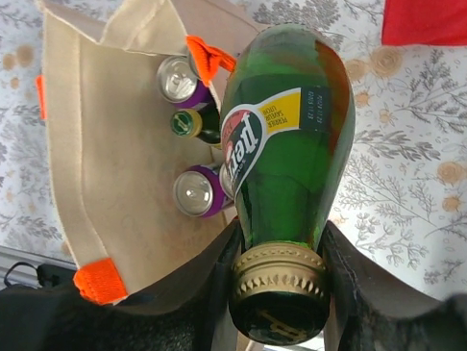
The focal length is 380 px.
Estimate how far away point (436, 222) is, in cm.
47.9
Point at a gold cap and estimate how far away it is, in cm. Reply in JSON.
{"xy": [278, 304], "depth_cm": 9.7}
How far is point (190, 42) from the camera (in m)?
0.273
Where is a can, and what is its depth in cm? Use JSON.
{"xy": [199, 196], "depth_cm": 44.6}
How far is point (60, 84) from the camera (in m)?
0.327
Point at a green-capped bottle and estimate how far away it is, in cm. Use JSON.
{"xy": [286, 116], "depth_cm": 13.0}
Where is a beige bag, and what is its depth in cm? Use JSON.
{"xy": [118, 158], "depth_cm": 39.9}
